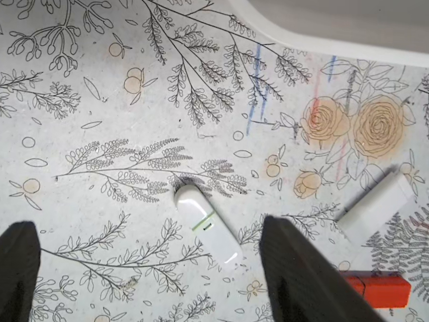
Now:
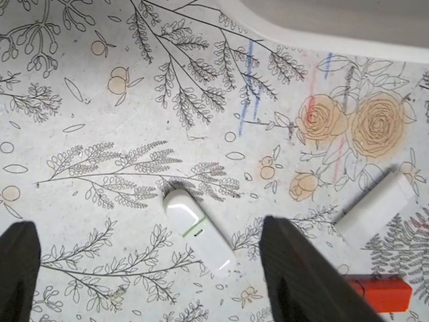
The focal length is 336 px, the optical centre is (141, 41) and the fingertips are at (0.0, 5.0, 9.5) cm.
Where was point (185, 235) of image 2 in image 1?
[195, 229]
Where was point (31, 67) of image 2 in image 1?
[53, 66]
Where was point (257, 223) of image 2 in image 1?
[262, 219]
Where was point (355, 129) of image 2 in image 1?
[357, 130]
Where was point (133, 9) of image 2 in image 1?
[148, 13]
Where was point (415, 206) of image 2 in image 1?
[414, 205]
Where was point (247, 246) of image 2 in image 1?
[253, 241]
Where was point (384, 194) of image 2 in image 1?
[384, 193]
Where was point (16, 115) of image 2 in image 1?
[37, 112]
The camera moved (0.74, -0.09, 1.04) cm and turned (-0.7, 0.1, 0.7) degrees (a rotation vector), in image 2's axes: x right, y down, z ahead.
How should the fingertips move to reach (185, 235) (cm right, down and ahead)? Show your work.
In image 1: (195, 229)
Lens distortion: small
Without the rotation = (195, 229) rotated by (0.7, -0.1, -0.7) degrees = (196, 223)
Disparity in y = 223 - 235 = -12 px
Pixels from centre = 223 - 41 = 182 px
Depth = (focal length × move down - pixels from centre × move ahead) / disparity = (336 × (-0.09) - 182 × 1.04) / (-12) = (-30.24 - 189.28) / (-12) = -219.52 / (-12) = 18.3 cm
Right of the camera ≈ 2.4 cm
Down from the camera ≈ 9.9 cm
From the fingertips = (right, down, depth) - fingertips = (2.4, 9.9, 18.3) - (0.0, 5.0, 9.5) = (2.4, 4.9, 8.8) cm
Would closing now pinch that exact spot? no
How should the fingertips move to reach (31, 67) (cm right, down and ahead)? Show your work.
In image 1: (53, 66)
Lens distortion: small
Without the rotation = (53, 66) rotated by (0.7, -0.1, -0.7) degrees = (53, 63)
Disparity in x = 53 - 31 = 22 px
Pixels from centre = 53 - 141 = -88 px
Depth = (focal length × move right - pixels from centre × move ahead) / disparity = (336 × 0.74 - (-88) × 1.04) / 22 = (248.64 - (-91.52)) / 22 = 340.16 / 22 = 15.5 cm
Right of the camera = (x - centre x) × depth / focal length = (31 - 141) × 15.5 / 336 = -5.1 cm
Down from the camera = (y - centre y) × depth / focal length = (67 - 41) × 15.5 / 336 = 1.2 cm
From the fingertips = (right, down, depth) - fingertips = (-5.1, 1.2, 15.5) - (0.0, 5.0, 9.5) = (-5.1, -3.8, 6.0) cm
Would closing now pinch that exact spot? no
